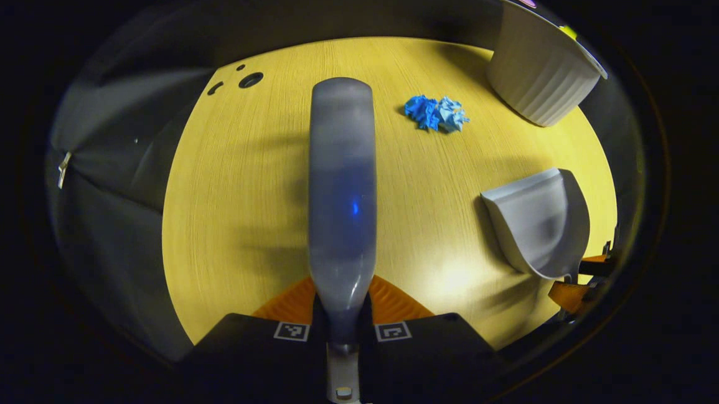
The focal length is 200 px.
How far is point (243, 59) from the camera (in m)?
0.386
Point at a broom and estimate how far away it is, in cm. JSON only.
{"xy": [341, 192], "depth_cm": 11.0}
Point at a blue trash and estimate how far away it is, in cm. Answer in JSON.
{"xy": [436, 112], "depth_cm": 23.0}
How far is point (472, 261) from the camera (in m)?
0.174
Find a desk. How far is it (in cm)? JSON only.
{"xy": [243, 205], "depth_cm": 23.1}
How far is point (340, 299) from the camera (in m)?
0.100
